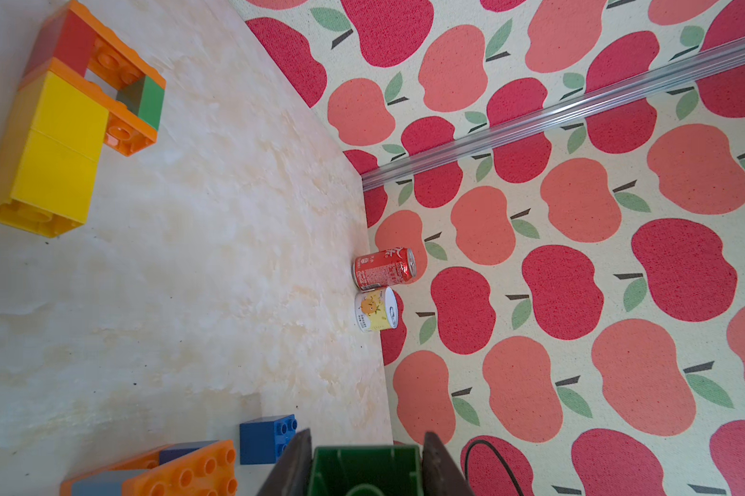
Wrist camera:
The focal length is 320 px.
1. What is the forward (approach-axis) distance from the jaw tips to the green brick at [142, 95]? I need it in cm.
19.8 centimetres
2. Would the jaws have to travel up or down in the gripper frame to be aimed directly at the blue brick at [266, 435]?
Down
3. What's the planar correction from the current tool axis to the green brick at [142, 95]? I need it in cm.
Left 16.3 centimetres, up 8.6 centimetres
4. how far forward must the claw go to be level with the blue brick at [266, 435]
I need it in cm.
12.2 centimetres
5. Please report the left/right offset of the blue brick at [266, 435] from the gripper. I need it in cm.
Left 8.6 centimetres
